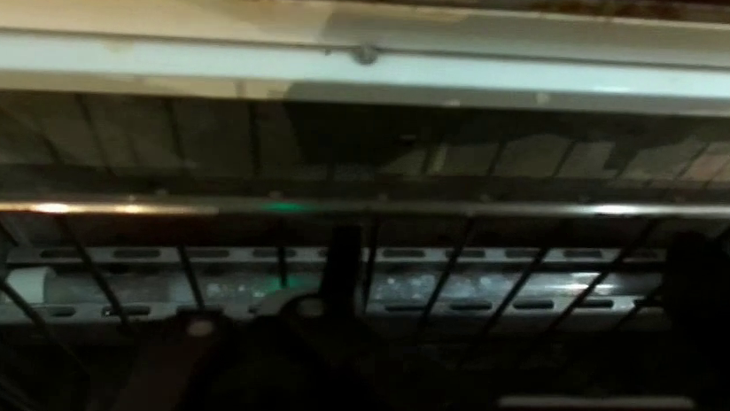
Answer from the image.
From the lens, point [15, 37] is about 15.9 cm away.
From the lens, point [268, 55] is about 16.7 cm away.
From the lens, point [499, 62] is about 17.4 cm away.
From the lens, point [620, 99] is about 17.8 cm away.
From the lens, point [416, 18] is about 16.1 cm away.
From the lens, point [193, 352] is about 10.6 cm away.
